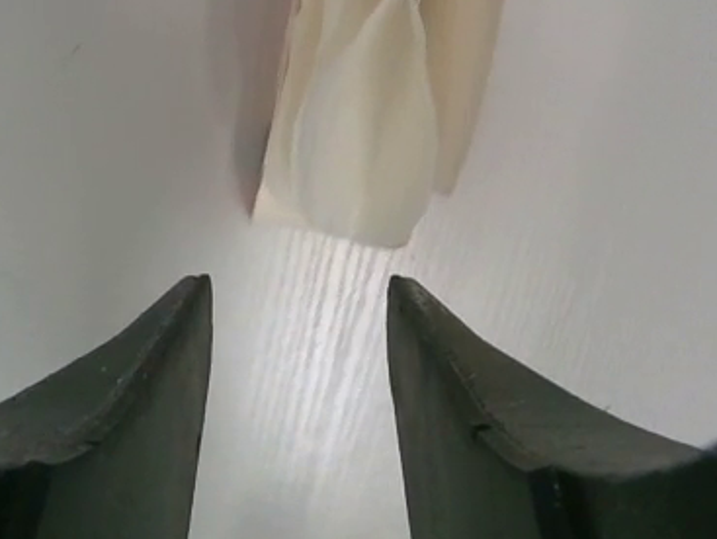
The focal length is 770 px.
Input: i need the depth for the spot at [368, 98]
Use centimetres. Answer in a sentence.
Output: The spot at [368, 98] sits 22.7 cm from the camera.
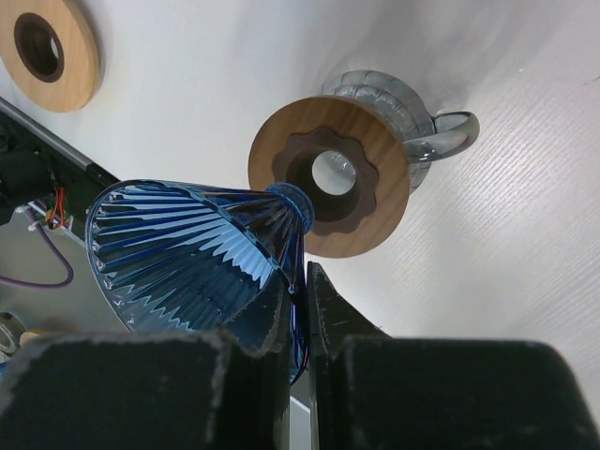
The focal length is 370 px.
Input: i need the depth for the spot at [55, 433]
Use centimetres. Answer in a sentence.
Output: The spot at [55, 433] sits 3.0 cm from the camera.
